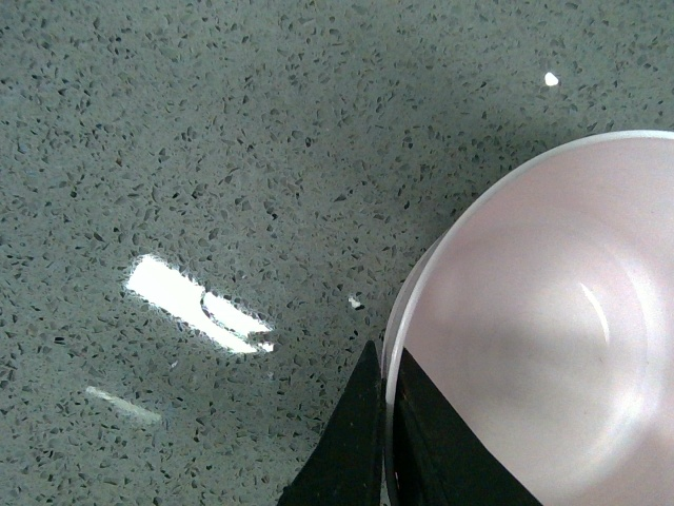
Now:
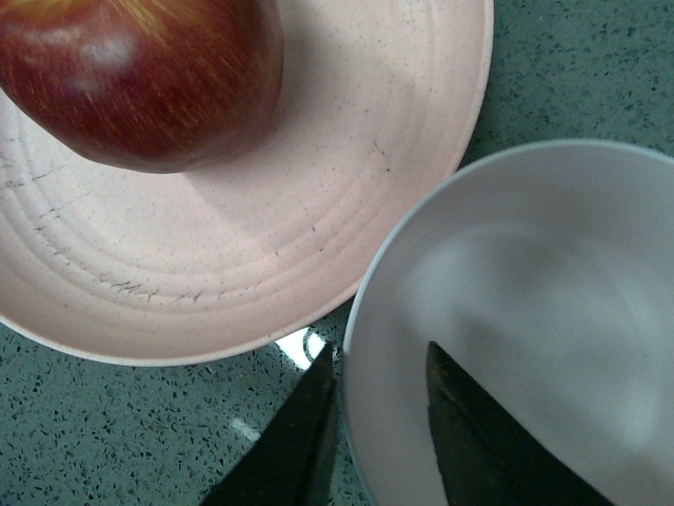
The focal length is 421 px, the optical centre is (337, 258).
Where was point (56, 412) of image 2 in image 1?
out of view
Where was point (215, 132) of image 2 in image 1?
out of view
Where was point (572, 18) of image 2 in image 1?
out of view
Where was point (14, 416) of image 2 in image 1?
out of view
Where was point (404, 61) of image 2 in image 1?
out of view
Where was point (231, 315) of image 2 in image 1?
out of view
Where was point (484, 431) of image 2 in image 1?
on the gripper
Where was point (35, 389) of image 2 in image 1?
out of view
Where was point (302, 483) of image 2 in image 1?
on the gripper
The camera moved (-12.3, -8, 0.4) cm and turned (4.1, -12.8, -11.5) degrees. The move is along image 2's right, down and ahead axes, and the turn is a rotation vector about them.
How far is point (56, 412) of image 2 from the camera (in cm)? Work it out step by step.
In image 1: out of view, so can't triangulate
Depth ≈ 17.0 cm
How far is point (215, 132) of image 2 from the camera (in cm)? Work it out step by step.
In image 1: out of view, so can't triangulate
Depth ≈ 11.4 cm
